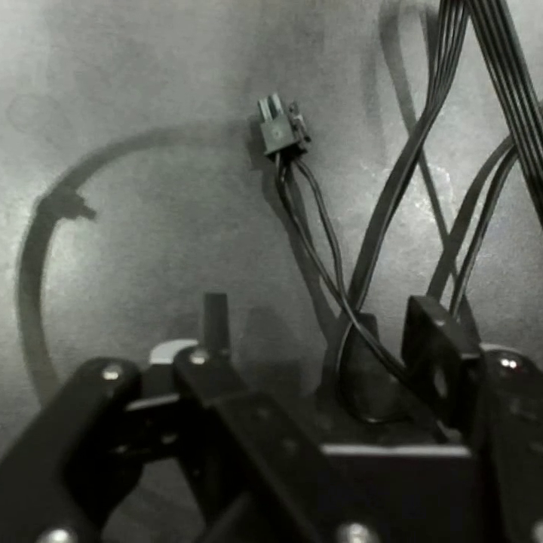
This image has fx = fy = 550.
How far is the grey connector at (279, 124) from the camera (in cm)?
20.0
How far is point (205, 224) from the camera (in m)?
0.205
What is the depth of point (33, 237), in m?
0.207
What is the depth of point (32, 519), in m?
0.079
